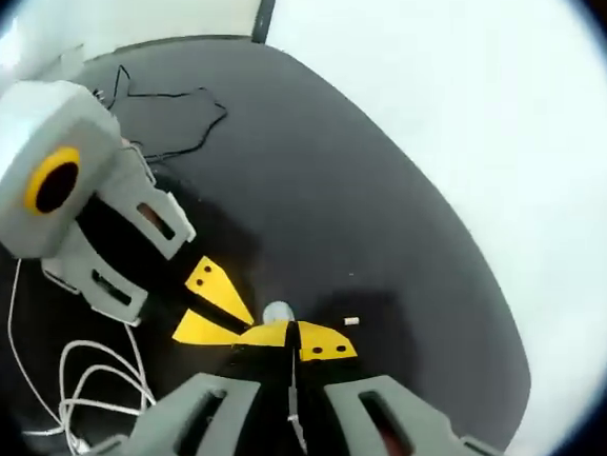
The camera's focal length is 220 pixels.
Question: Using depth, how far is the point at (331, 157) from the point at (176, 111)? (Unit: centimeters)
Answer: 21.3cm

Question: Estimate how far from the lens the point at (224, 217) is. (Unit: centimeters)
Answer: 16.7cm

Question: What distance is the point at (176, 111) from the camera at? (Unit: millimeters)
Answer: 224mm

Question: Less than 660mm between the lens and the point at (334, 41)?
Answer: yes

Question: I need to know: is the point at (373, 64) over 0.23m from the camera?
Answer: yes

